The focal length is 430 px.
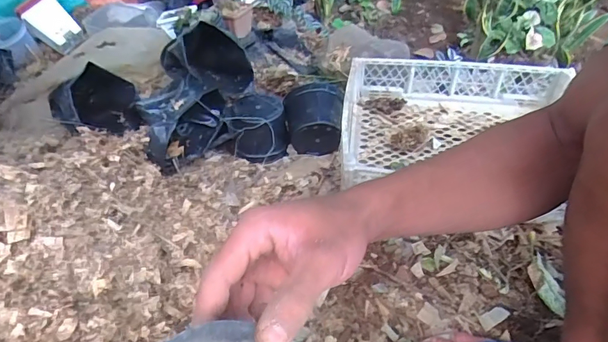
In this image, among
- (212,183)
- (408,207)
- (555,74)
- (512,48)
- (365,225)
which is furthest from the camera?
(512,48)

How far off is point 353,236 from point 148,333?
0.389 m

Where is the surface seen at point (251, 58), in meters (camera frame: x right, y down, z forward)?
(-0.140, -0.298, 1.136)

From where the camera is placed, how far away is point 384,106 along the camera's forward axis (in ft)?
3.437

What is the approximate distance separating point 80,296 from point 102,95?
22.98 inches

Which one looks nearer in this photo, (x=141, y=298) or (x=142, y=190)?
(x=141, y=298)

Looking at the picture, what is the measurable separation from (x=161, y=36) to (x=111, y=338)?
0.881m

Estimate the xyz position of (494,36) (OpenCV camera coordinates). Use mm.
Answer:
(755, -534, 1698)

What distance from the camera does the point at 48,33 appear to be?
121.7 centimetres

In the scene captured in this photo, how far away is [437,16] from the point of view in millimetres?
2330

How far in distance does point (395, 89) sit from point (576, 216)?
77.8cm

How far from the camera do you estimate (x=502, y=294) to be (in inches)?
26.29

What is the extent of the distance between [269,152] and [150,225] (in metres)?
0.327

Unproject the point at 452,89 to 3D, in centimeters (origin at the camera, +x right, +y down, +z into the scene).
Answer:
(35.9, -19.6, 103.9)

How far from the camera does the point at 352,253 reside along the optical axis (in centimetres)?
28.1

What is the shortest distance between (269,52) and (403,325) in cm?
81.1

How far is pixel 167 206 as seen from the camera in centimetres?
72.9

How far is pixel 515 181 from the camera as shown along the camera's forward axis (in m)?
0.374

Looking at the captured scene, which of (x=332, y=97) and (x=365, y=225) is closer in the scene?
(x=365, y=225)

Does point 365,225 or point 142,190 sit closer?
point 365,225

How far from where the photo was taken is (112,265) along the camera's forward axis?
61.1cm

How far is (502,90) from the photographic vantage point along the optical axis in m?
1.021

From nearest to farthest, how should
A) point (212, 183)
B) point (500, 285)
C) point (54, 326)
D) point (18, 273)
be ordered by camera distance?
point (54, 326)
point (18, 273)
point (500, 285)
point (212, 183)
